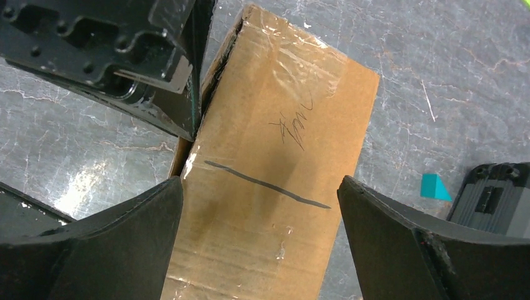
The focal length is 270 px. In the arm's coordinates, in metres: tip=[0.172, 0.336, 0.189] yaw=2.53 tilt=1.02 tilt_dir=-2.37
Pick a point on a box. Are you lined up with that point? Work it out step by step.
Box: pixel (264, 167)
Going straight down, the gripper lands at: (251, 180)
Offset right in the picture ≈ 0.009 m
Offset up in the picture ≈ 0.009 m
Picture right, in the arm's axes = (cos(yaw), sin(yaw)) = (cos(2.53), sin(2.53)) = (-0.819, 0.574)
Picture up, in the arm's axes = (-sin(yaw), cos(yaw)) = (-0.574, -0.819)
Move = offset right · picture right + offset up · picture up = 0.009 · (-0.819, 0.574) + 0.009 · (-0.574, -0.819) = (-0.013, -0.002) m
New position = tip + move = (0.172, 0.336) + (-0.013, -0.002) = (0.159, 0.334) m
Length of the move = √((-0.013)² + (-0.002)²) = 0.013 m
Lined up (within 0.02 m)? 0.013 < 0.02, so yes
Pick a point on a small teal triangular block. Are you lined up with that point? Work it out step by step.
Small teal triangular block: pixel (433, 187)
Going straight down, the gripper lands at: (251, 180)
Offset right in the picture ≈ 0.311 m
Offset up in the picture ≈ -0.013 m
Picture right, in the arm's axes = (cos(yaw), sin(yaw)) = (cos(2.53), sin(2.53)) = (-0.819, 0.574)
Picture up, in the arm's axes = (-sin(yaw), cos(yaw)) = (-0.574, -0.819)
Move = offset right · picture right + offset up · picture up = 0.311 · (-0.819, 0.574) + (-0.013) · (-0.574, -0.819) = (-0.247, 0.189) m
New position = tip + move = (0.172, 0.336) + (-0.247, 0.189) = (-0.075, 0.525) m
Length of the move = √((-0.247)² + 0.189²) = 0.311 m
Lined up (within 0.02 m)? 0.311 ≥ 0.02, so no
